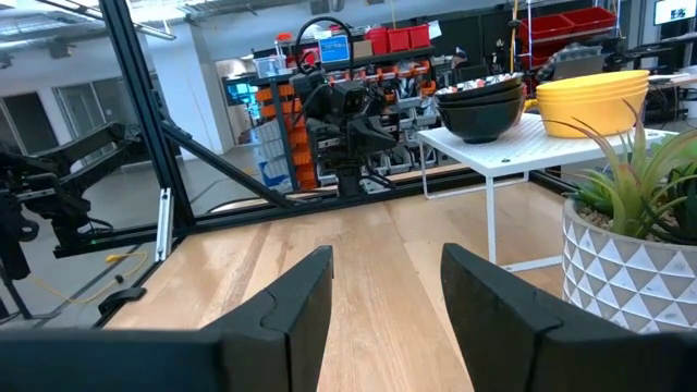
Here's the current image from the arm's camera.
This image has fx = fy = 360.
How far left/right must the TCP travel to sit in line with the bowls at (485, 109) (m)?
0.161 to the right
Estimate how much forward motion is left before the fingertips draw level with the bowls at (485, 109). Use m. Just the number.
0.365
